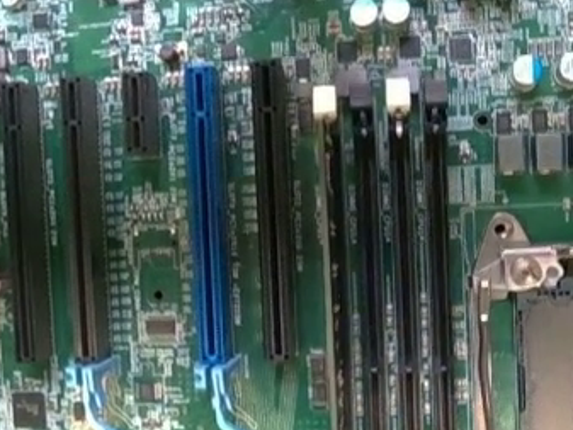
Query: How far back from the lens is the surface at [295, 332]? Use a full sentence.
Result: The surface at [295, 332] has a depth from the camera of 20.7 cm.
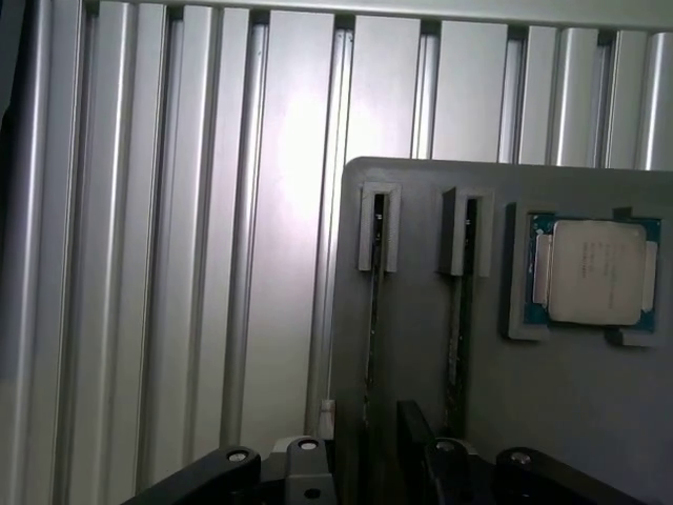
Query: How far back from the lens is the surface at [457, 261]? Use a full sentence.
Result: The surface at [457, 261] has a depth from the camera of 16.3 cm.
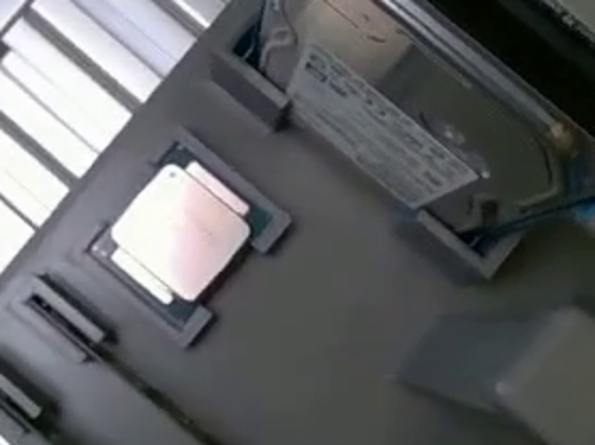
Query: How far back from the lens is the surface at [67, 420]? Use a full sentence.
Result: The surface at [67, 420] has a depth from the camera of 31.8 cm.
